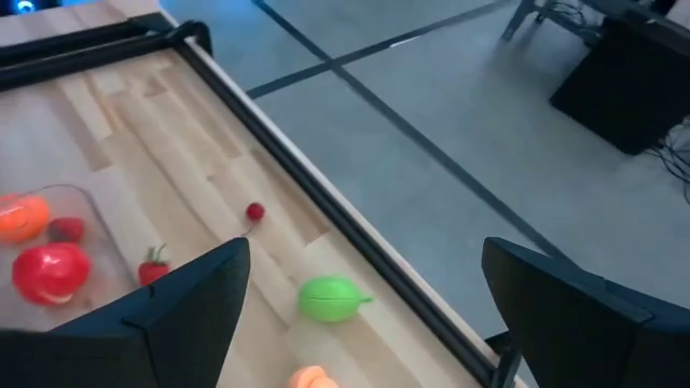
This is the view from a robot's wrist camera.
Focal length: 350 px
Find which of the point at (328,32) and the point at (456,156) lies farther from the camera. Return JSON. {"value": "point at (328,32)"}
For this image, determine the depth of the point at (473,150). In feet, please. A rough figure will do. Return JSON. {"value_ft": 6}
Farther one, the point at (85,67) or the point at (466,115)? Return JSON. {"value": "point at (466,115)"}
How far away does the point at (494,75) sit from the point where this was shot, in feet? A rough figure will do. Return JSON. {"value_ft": 8}
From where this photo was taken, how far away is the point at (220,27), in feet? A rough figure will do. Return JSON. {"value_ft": 7}
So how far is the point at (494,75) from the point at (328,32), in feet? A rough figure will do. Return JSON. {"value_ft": 4}
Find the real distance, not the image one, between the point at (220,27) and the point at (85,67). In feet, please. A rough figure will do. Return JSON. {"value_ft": 6}
